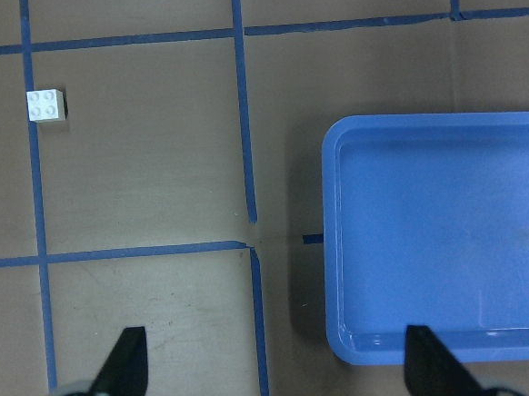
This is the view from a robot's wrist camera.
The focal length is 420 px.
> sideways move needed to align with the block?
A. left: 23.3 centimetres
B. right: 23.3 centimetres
A.
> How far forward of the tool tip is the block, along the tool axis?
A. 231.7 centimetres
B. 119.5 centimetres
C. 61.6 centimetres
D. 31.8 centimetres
D.
